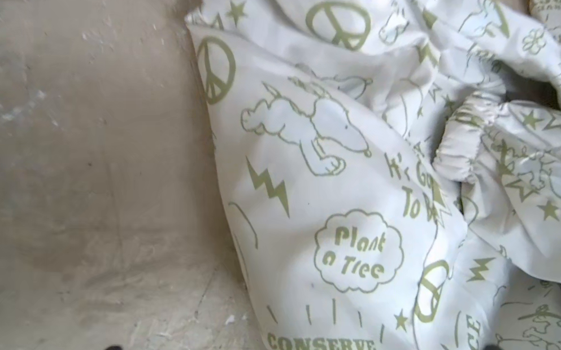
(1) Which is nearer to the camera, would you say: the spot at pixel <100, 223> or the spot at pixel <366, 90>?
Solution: spot at pixel <100, 223>
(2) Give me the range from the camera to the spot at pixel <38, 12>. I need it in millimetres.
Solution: 185
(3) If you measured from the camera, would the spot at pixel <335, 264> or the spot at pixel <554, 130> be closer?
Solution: spot at pixel <335, 264>
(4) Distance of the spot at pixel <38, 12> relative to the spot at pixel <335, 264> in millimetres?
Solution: 178
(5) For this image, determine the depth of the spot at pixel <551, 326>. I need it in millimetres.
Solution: 203
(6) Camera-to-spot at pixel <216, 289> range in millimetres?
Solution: 191
